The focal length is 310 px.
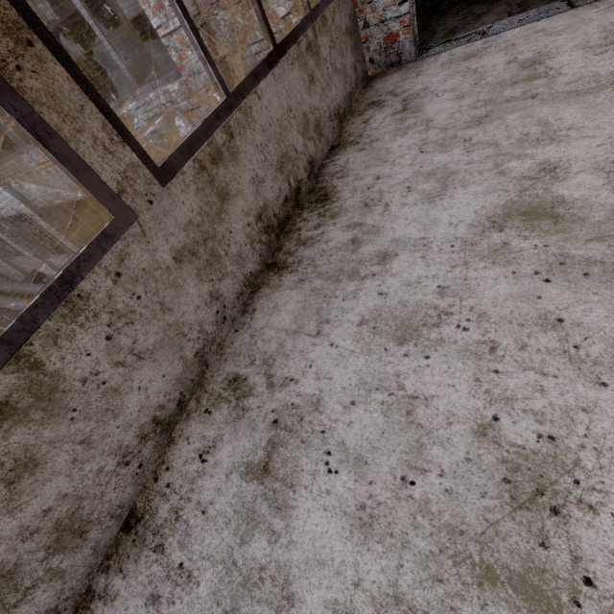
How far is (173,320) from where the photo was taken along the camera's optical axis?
1.57 metres

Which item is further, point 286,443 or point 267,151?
point 267,151

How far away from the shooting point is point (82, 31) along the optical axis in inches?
1341

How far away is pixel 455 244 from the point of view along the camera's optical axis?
5.34 feet

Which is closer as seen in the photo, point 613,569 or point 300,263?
point 613,569

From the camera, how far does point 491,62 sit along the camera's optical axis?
2.64 metres

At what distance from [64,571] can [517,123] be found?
3.36 m

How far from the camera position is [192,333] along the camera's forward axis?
168 centimetres

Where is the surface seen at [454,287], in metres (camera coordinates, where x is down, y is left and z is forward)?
(-0.09, -0.71, 1.48)

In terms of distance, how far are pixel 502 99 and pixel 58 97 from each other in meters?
2.71

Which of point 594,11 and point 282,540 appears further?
point 594,11

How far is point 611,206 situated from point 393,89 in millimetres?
2471

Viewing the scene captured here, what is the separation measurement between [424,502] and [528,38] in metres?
3.70

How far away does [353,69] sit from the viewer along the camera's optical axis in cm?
320

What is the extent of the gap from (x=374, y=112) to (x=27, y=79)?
272 centimetres

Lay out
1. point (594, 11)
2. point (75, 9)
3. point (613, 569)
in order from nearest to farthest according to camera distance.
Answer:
point (613, 569) < point (594, 11) < point (75, 9)

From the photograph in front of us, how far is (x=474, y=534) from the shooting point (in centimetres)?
94

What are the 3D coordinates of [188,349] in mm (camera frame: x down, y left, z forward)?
(231, 642, 1663)

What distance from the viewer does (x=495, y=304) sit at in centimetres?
134

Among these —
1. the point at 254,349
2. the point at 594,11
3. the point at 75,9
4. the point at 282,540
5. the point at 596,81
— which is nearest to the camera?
the point at 282,540

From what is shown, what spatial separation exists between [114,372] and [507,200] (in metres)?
2.14

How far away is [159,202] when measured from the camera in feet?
4.81

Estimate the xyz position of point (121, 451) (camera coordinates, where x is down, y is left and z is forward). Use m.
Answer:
(0.65, 0.84, 1.39)
